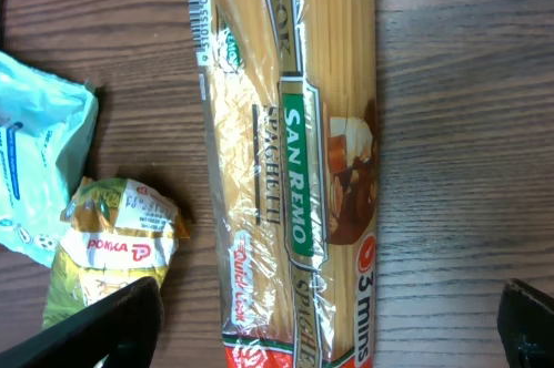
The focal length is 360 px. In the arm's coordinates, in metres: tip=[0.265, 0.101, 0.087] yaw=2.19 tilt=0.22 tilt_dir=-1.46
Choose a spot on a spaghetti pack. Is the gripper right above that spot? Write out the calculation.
Spaghetti pack: at (293, 169)
Where the gripper would land: (355, 208)
Error right in the picture ≈ -0.024 m
Error up in the picture ≈ 0.017 m
Picture right, in the arm's axes = (cos(yaw), sin(yaw)) = (cos(2.19), sin(2.19)) = (-0.580, 0.814)
Picture up, in the arm's axes = (-sin(yaw), cos(yaw)) = (-0.814, -0.580)
Move = error right · picture right + error up · picture up = -0.024 · (-0.580, 0.814) + 0.017 · (-0.814, -0.580) = (0.000, -0.029) m
New position = tip + move = (0.265, 0.101) + (0.000, -0.029) = (0.265, 0.072) m
Length of the move = √(0.000² + (-0.029)²) = 0.029 m
Lined up (within 0.02 m)? 0.029 ≥ 0.02, so no
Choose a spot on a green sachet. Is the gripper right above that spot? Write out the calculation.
Green sachet: at (109, 245)
Where the gripper would land: (355, 208)
Error right in the picture ≈ -0.120 m
Error up in the picture ≈ -0.030 m
Picture right, in the arm's axes = (cos(yaw), sin(yaw)) = (cos(2.19), sin(2.19)) = (-0.580, 0.814)
Picture up, in the arm's axes = (-sin(yaw), cos(yaw)) = (-0.814, -0.580)
Move = error right · picture right + error up · picture up = -0.120 · (-0.580, 0.814) + (-0.030) · (-0.814, -0.580) = (0.094, -0.080) m
New position = tip + move = (0.265, 0.101) + (0.094, -0.080) = (0.359, 0.021) m
Length of the move = √(0.094² + (-0.080)²) = 0.123 m
Lined up (within 0.02 m)? 0.123 ≥ 0.02, so no
